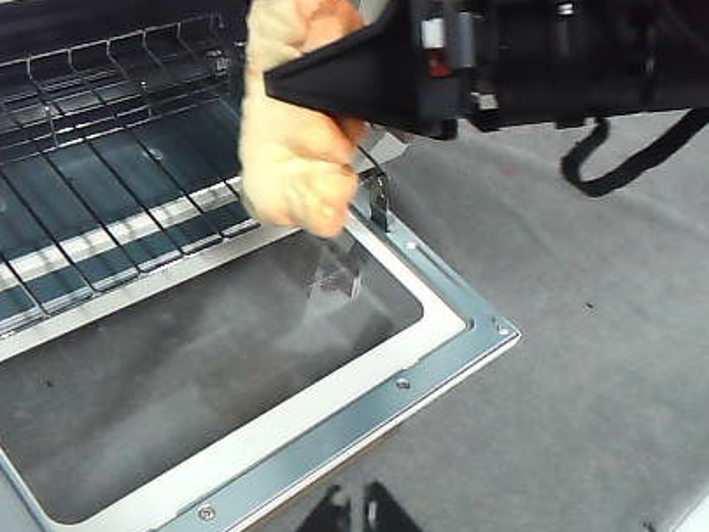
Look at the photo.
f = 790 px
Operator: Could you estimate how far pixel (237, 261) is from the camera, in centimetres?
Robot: roughly 48.8 centimeters
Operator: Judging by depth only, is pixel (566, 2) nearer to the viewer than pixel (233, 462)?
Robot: yes
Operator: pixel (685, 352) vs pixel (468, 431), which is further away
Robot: pixel (685, 352)
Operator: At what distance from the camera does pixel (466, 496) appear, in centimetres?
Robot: roughly 41.6 centimeters
